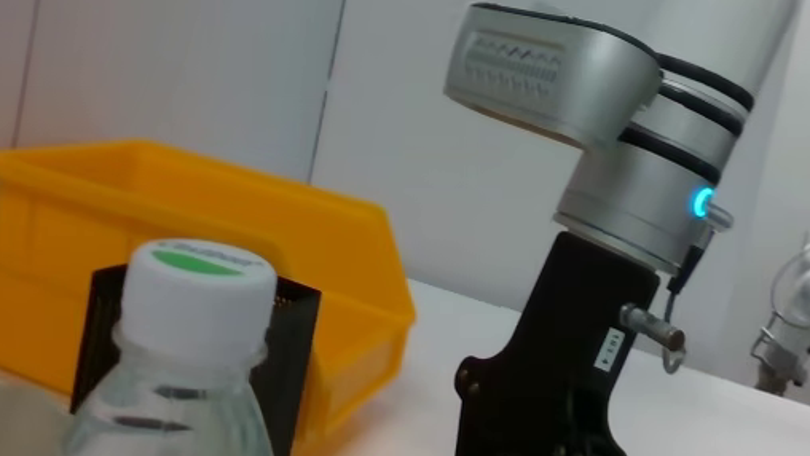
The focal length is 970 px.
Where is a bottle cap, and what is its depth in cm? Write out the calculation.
Location: (198, 298)
Opposite edges: (124, 286), (270, 318)
Size in pixels = sqrt((270 - 124)^2 + (318 - 286)^2) = 149 px
True size ≈ 3.2 cm
Distance from the camera = focal length * true size / size in pixels = 970 * 3.2 / 149 = 20.8 cm
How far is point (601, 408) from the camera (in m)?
0.435
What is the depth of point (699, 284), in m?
0.843
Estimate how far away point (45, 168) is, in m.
0.571
